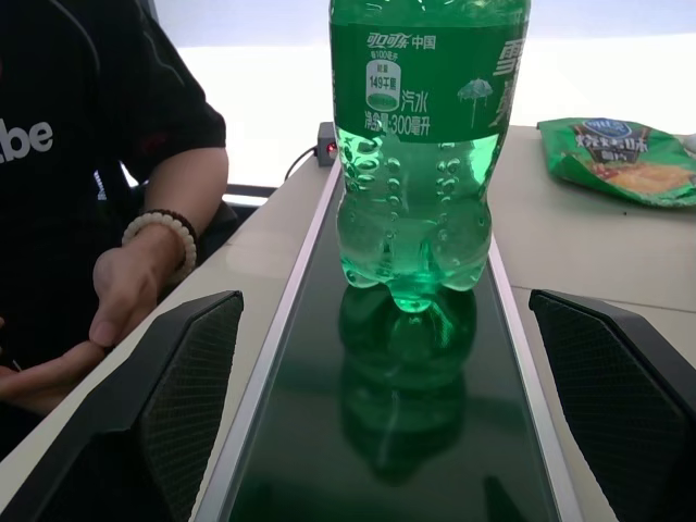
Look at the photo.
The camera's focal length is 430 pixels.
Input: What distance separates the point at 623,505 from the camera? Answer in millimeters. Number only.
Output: 68
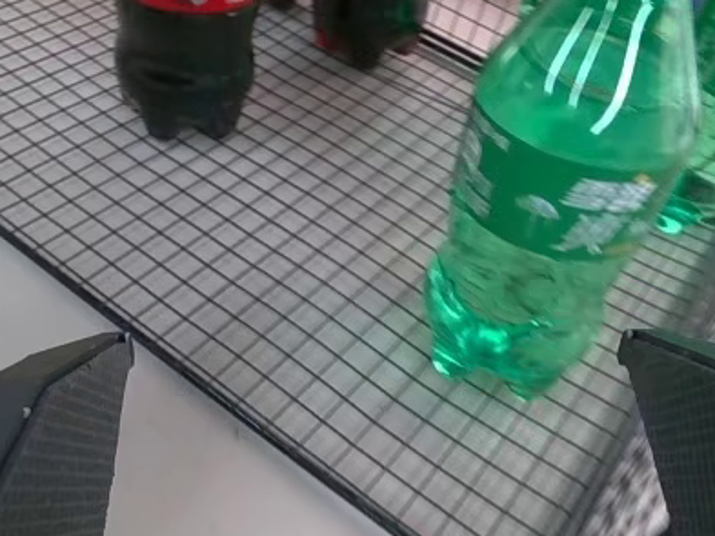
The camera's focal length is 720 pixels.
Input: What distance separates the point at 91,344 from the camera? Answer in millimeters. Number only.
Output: 88
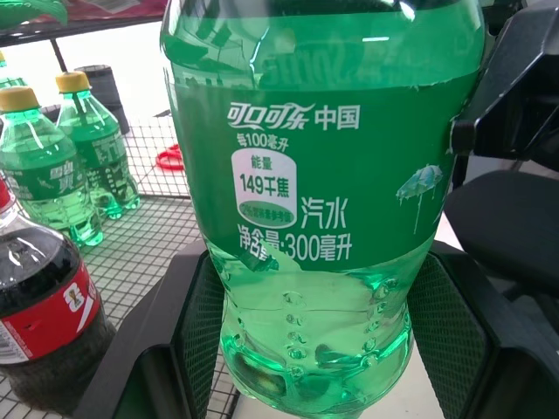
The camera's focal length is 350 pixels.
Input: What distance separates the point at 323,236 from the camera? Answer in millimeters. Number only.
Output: 60
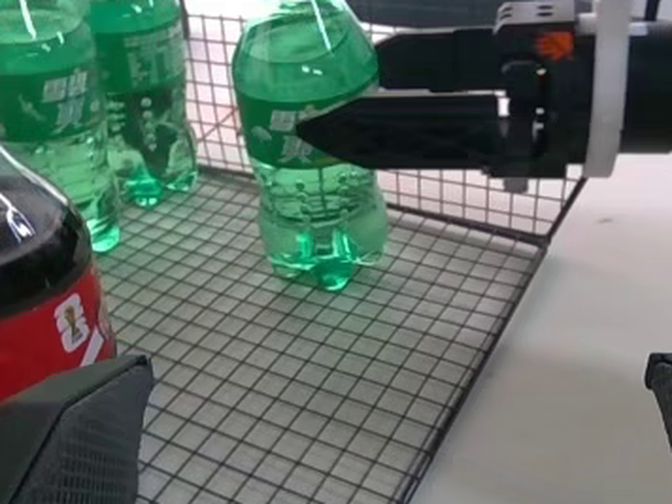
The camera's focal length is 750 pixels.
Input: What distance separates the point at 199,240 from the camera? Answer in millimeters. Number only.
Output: 402
